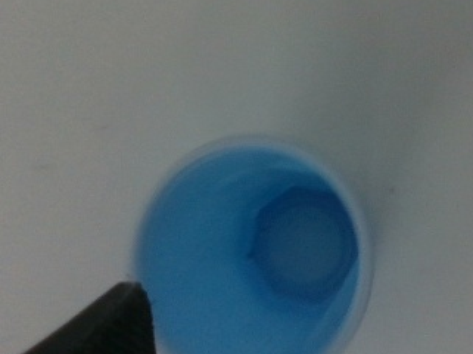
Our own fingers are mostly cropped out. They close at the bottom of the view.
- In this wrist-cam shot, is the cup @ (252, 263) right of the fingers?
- no
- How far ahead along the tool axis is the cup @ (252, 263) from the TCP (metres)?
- The cup @ (252, 263) is 0.126m ahead.
